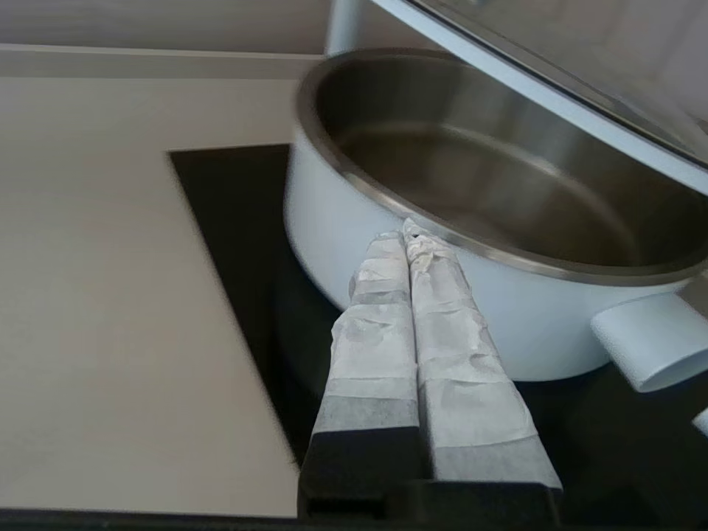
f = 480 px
real distance the surface at [442, 166] to the surface at [253, 96] - 255 millimeters
the surface at [446, 189]-the surface at [253, 96] closer to camera - the surface at [446, 189]
the surface at [442, 166] depth - 505 millimeters
farther from viewpoint the surface at [305, 152] vs the raised lid near [557, 96] - the surface at [305, 152]
the surface at [58, 200] observed depth - 381 millimeters
depth to the surface at [32, 462] - 234 millimeters
